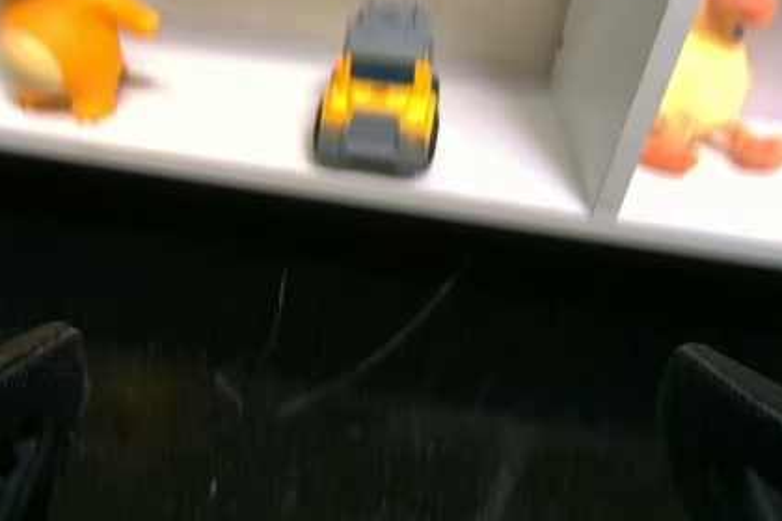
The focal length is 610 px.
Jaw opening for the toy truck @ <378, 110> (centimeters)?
about 5.4 cm
